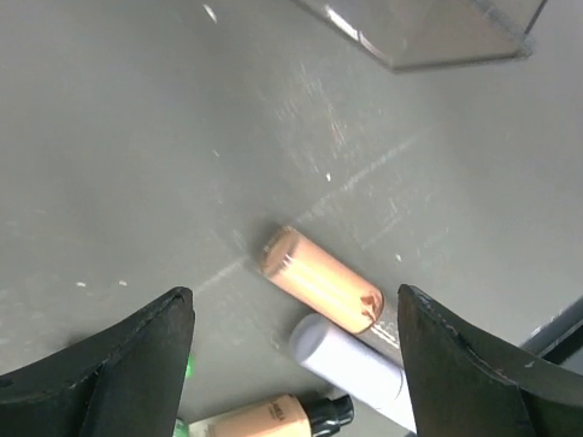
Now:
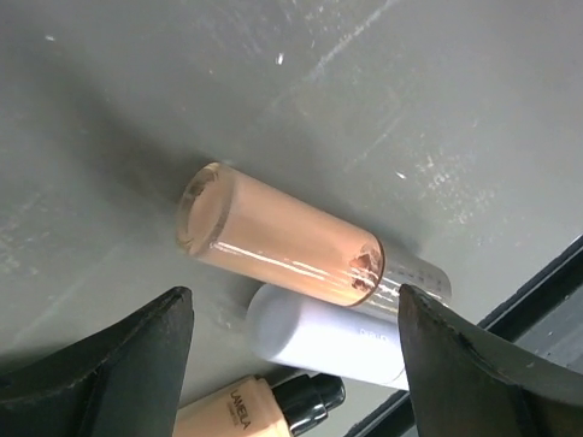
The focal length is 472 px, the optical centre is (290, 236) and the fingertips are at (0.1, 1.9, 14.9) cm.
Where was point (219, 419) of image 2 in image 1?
[261, 415]
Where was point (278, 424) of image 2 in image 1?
[304, 422]
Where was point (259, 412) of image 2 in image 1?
[291, 412]
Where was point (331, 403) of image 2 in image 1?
[344, 421]
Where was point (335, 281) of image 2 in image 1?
[350, 309]
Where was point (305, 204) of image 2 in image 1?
[335, 259]
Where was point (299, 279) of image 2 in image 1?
[327, 305]
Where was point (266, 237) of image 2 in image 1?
[311, 273]
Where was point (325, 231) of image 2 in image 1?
[346, 277]
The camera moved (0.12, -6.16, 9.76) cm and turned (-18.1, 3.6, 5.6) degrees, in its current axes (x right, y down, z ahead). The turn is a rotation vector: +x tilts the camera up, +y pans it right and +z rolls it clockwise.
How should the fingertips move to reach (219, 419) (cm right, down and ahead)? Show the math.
Same point in image 1: (261, 415)
Lens distortion: small
Without the rotation = (261, 415) rotated by (18.1, -3.6, -5.6) degrees = (243, 262)
Parallax in y = 262 - 419 = -157 px
Pixels from centre = 262 - 236 = 26 px
Depth = (focal length * move down - pixels from centre * move ahead) / parallax = (472 * (-6.16) - 26 * 9.76) / (-157) = (-2907.52 - 253.76) / (-157) = -3161.28 / (-157) = 20.1 cm
Right of the camera = (x - centre x) * depth / focal length = (219 - 290) * 20.1 / 472 = -3.0 cm
Down from the camera = (y - centre y) * depth / focal length = (419 - 236) * 20.1 / 472 = 7.8 cm
From the fingertips = (right, down, depth) - fingertips = (-3.0, 7.8, 20.1) - (0.1, 1.9, 14.9) = (-3.1, 5.9, 5.2) cm
If I closed now, would that point be between the fingertips? no
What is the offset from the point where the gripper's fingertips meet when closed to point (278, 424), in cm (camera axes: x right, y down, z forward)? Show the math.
Same point in image 1: (304, 422)
Lens distortion: small
Without the rotation = (304, 422) rotated by (18.1, -3.6, -5.6) degrees = (284, 264)
Parallax in y = 264 - 424 = -160 px
Pixels from centre = 264 - 236 = 28 px
Depth = (focal length * move down - pixels from centre * move ahead) / parallax = (472 * (-6.16) - 28 * 9.76) / (-160) = (-2907.52 - 273.28) / (-160) = -3180.8 / (-160) = 19.9 cm
Right of the camera = (x - centre x) * depth / focal length = (278 - 290) * 19.9 / 472 = -0.5 cm
Down from the camera = (y - centre y) * depth / focal length = (424 - 236) * 19.9 / 472 = 7.9 cm
From the fingertips = (right, down, depth) - fingertips = (-0.5, 7.9, 19.9) - (0.1, 1.9, 14.9) = (-0.6, 6.0, 5.0) cm
If I closed now, would that point be between the fingertips? no
